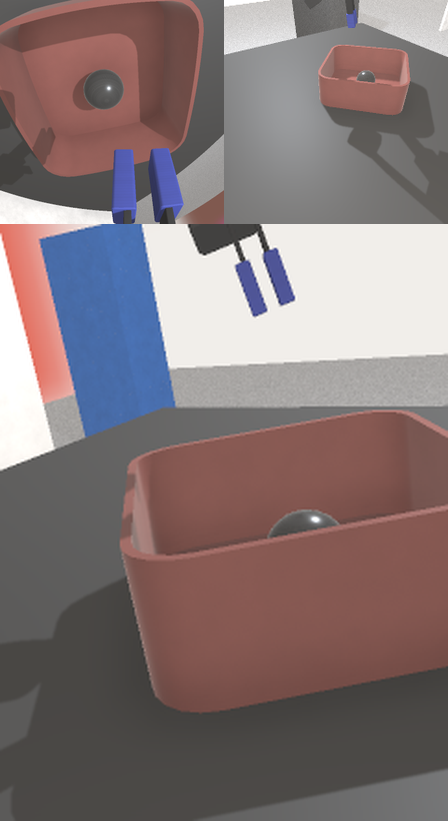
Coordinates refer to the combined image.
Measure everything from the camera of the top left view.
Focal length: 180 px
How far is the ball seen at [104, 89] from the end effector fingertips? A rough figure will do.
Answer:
14 cm
